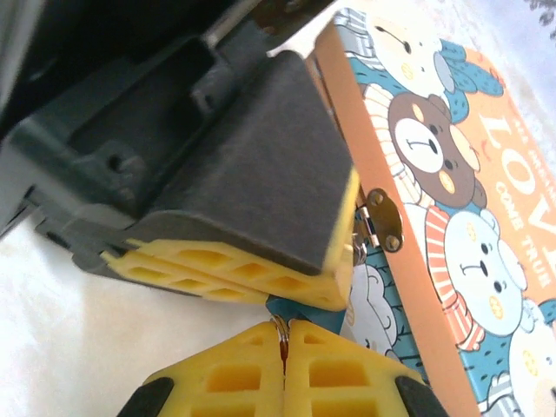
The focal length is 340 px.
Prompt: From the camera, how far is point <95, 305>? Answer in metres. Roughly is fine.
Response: 0.12 metres.

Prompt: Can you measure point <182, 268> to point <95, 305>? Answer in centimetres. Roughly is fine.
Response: 6 centimetres.

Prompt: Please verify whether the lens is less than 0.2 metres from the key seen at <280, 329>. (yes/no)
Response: Yes.

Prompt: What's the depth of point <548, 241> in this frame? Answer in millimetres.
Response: 150 millimetres.

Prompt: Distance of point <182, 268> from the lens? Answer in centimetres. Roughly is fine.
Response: 8 centimetres.

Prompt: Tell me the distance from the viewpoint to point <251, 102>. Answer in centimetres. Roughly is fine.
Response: 7 centimetres.

